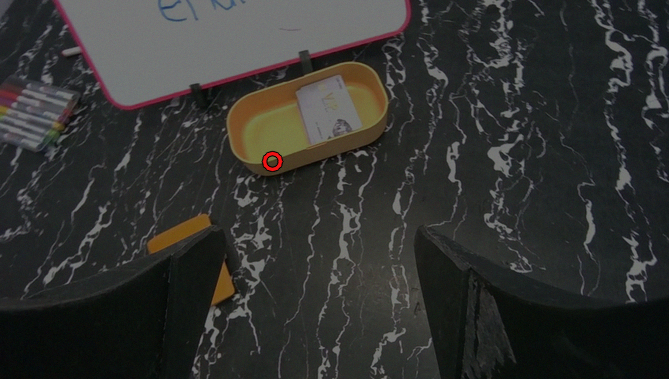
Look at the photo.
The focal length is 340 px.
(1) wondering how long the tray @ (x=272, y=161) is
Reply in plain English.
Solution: I'd put the tray @ (x=272, y=161) at 0.192m.
